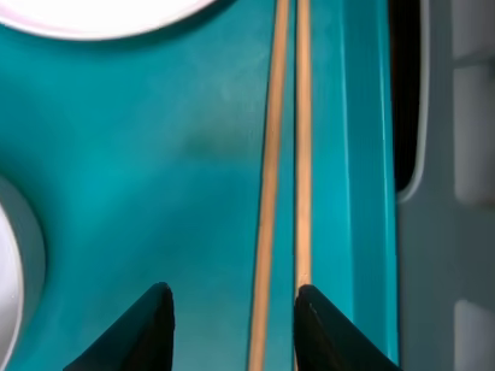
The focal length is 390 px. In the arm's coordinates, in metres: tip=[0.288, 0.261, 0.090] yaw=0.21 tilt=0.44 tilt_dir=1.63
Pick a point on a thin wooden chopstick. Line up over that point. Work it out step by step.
Thin wooden chopstick: at (272, 141)
Going straight down, the gripper lands at: (219, 235)
Error right in the picture ≈ 0.026 m
Error up in the picture ≈ 0.045 m
Picture right, in the arm's axes = (cos(yaw), sin(yaw)) = (cos(0.21), sin(0.21)) = (0.978, 0.208)
Picture up, in the arm's axes = (-sin(yaw), cos(yaw)) = (-0.208, 0.978)
Move = error right × picture right + error up × picture up = 0.026 × (0.978, 0.208) + 0.045 × (-0.208, 0.978) = (0.016, 0.049) m
Target = tip + move = (0.288, 0.261) + (0.016, 0.049) = (0.304, 0.310) m
Distance to move = √(0.016² + 0.049²) = 0.052 m
Lined up before moving (within 0.02 m)? 0.052 ≥ 0.02, so no
